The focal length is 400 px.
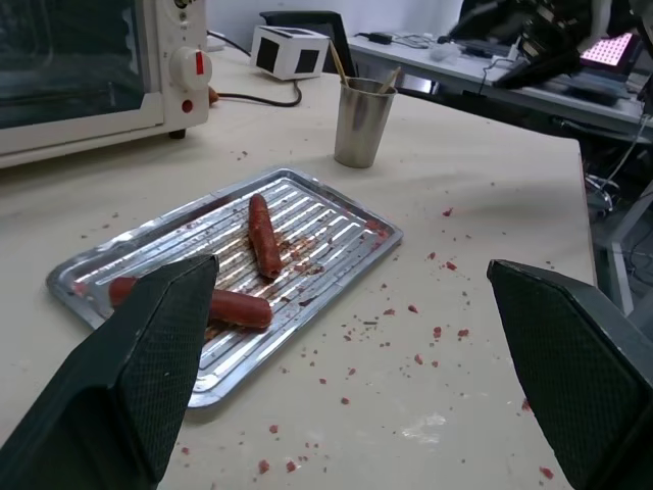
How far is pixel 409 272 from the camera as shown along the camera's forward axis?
0.302m

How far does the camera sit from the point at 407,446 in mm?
184

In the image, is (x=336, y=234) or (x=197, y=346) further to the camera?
(x=336, y=234)

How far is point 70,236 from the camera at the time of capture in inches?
10.73

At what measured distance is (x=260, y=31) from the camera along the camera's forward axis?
0.690 m

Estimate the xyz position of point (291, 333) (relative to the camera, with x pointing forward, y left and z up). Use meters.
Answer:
(0.231, 0.019, -0.050)

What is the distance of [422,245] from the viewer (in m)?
0.338

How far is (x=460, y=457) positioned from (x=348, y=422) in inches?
2.09

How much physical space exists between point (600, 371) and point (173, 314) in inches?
2.88

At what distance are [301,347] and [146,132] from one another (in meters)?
0.269

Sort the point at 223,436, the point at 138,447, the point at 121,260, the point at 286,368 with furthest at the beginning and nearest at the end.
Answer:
the point at 121,260, the point at 286,368, the point at 223,436, the point at 138,447

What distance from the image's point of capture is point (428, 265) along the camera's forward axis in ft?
1.023

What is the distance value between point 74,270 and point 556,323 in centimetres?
25.7

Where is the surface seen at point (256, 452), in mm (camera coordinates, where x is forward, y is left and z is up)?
(173, 29, -89)

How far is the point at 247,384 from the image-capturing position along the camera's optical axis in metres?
0.203

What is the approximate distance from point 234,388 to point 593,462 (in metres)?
0.164

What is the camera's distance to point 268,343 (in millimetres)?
225

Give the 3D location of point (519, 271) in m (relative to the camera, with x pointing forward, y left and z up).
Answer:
(0.090, -0.044, -0.005)

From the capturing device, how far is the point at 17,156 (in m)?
0.299

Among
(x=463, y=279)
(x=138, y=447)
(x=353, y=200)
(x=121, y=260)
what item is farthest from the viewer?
(x=353, y=200)

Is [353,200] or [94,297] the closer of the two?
[94,297]

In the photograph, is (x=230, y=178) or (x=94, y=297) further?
(x=230, y=178)

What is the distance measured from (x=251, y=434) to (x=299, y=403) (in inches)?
1.08
